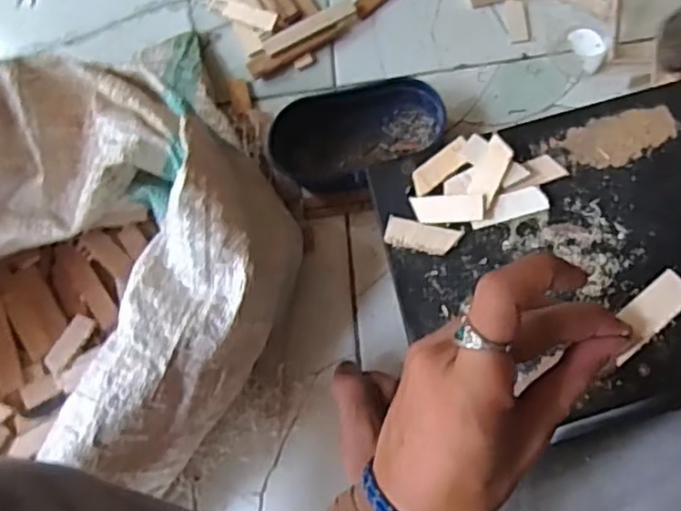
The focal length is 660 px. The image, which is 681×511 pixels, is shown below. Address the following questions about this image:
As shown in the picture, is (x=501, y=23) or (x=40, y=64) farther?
(x=501, y=23)

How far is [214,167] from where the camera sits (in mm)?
484

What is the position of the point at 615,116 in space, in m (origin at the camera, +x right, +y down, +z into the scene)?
(0.197, -0.099, 0.439)

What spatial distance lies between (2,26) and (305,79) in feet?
1.07

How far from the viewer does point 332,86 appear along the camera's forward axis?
643mm

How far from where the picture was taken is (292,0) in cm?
66.7

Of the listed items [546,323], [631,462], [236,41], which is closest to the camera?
[546,323]

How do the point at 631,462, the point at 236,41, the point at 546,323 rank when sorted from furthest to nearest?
1. the point at 236,41
2. the point at 631,462
3. the point at 546,323

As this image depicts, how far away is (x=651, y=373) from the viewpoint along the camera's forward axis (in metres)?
0.40

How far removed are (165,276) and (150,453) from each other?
4.69 inches

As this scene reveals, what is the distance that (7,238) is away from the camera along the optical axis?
1.863ft

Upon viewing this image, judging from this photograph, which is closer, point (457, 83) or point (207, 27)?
point (457, 83)

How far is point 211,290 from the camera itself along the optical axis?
1.624 feet

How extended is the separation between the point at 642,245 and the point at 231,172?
30.2 centimetres

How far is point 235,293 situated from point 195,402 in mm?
79

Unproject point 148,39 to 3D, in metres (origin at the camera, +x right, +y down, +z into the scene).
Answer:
(-0.193, -0.225, 0.702)

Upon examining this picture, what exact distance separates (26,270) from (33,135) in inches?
5.80

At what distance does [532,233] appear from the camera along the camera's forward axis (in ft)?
1.43

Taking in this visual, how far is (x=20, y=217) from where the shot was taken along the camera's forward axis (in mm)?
552

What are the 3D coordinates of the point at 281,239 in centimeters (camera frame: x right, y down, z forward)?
(-4.3, -1.5, 53.8)

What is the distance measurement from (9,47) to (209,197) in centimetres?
37.8

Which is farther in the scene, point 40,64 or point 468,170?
point 40,64

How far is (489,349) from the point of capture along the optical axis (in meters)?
0.26
